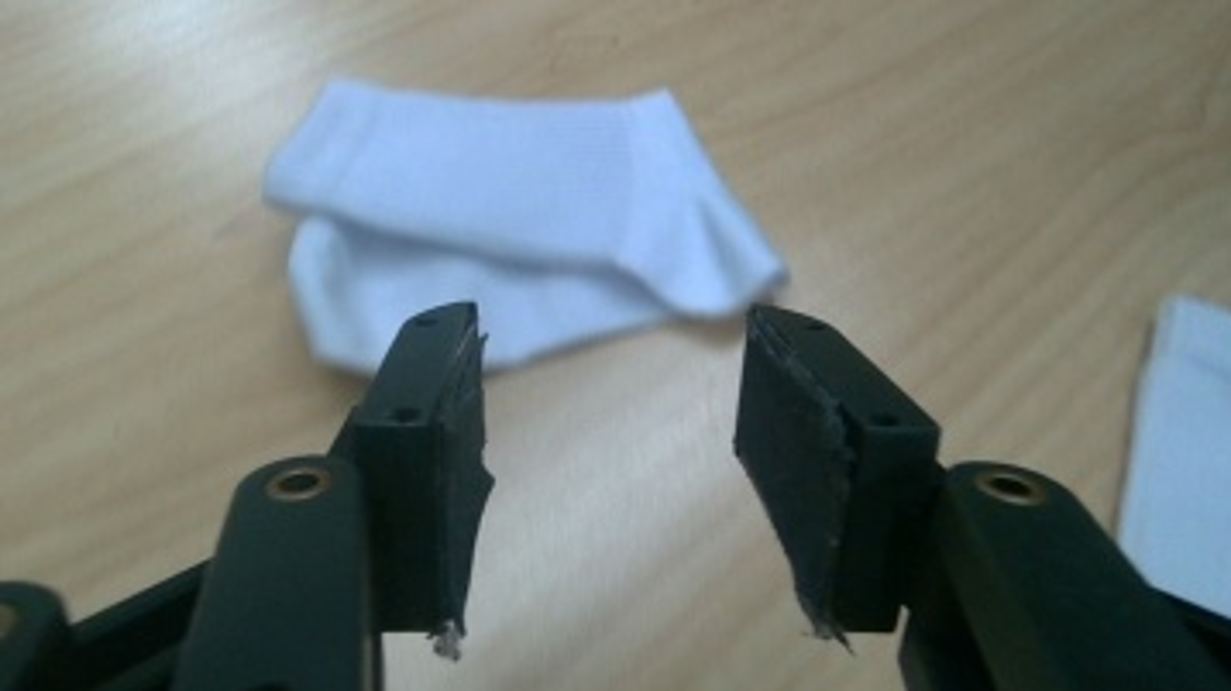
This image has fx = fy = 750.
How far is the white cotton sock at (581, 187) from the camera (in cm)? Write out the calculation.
Physical size ~ 13.5 cm
Endpoints: (294, 136), (748, 217)
Size in the image = sqrt((748 - 294)**2 + (217 - 136)**2) = 461 px
Depth = focal length * physical size / size in the image = 750 * 13.5 / 461 = 22.0 cm
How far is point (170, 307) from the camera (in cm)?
21.1
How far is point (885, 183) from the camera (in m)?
0.25
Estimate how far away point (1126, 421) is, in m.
0.21
